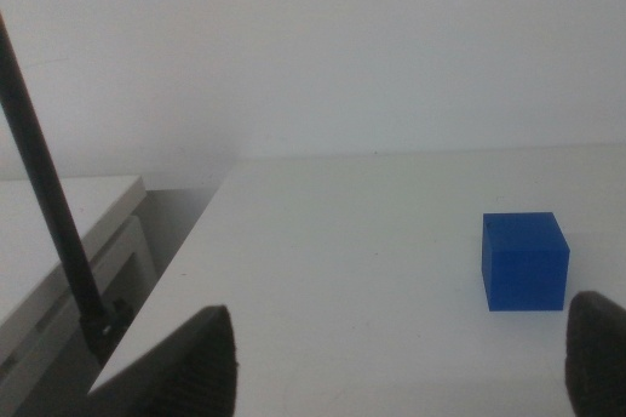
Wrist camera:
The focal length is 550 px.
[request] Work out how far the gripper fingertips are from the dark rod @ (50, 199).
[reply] About 39.9 cm.
